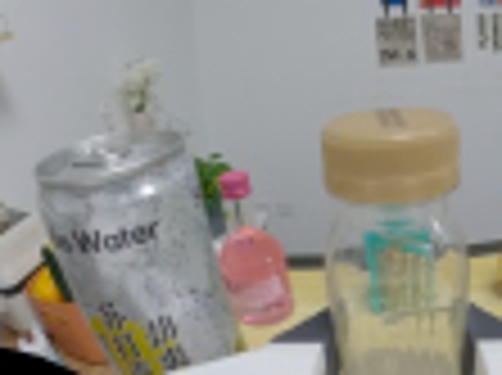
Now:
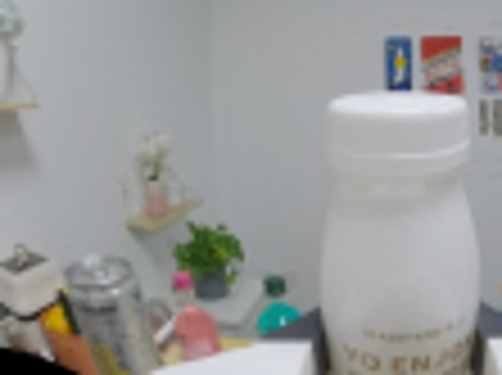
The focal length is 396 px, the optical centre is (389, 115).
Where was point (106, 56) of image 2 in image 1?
out of view
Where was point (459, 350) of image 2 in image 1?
moved
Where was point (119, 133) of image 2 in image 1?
[100, 63]
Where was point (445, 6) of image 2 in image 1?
out of view
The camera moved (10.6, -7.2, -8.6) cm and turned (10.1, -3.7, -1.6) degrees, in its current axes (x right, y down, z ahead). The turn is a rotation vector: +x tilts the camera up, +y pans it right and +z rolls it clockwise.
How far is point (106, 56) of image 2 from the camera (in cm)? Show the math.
Match in image 1: out of view, so can't triangulate
Depth by eye ≈ 111.7 cm
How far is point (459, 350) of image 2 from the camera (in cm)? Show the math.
Match in image 1: it moved, so can't triangulate
Depth by eye ≈ 9.5 cm
